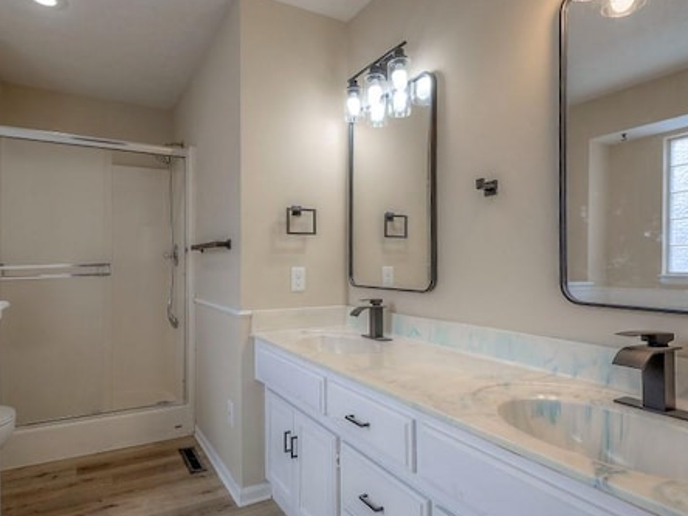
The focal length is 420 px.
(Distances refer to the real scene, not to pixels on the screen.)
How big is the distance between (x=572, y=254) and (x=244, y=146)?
145cm

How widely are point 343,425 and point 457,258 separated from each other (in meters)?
0.79

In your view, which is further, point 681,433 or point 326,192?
point 326,192

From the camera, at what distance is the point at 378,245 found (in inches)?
83.9

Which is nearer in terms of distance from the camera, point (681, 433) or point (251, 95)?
point (681, 433)

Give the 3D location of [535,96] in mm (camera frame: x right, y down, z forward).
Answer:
(616, -526, 1491)

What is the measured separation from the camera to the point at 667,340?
3.49ft

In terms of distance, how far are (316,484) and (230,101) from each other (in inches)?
72.7

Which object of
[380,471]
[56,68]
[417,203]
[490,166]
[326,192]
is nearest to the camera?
[380,471]

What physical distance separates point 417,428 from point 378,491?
0.31 meters

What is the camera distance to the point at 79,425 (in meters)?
2.46

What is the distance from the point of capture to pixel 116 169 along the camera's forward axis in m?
3.19

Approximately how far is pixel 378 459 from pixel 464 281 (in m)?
0.78

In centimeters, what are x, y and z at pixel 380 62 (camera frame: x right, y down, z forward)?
(16, -92, 206)

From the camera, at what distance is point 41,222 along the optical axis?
2.87 m

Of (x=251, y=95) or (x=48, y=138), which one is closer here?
(x=251, y=95)

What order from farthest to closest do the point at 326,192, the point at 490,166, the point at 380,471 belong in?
the point at 326,192 → the point at 490,166 → the point at 380,471

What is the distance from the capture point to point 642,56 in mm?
1248

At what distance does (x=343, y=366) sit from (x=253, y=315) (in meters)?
0.78

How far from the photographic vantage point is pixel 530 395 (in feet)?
3.82

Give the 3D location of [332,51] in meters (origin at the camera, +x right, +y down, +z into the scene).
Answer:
(-0.08, -1.11, 2.34)

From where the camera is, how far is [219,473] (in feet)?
7.45

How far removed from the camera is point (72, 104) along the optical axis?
312 cm
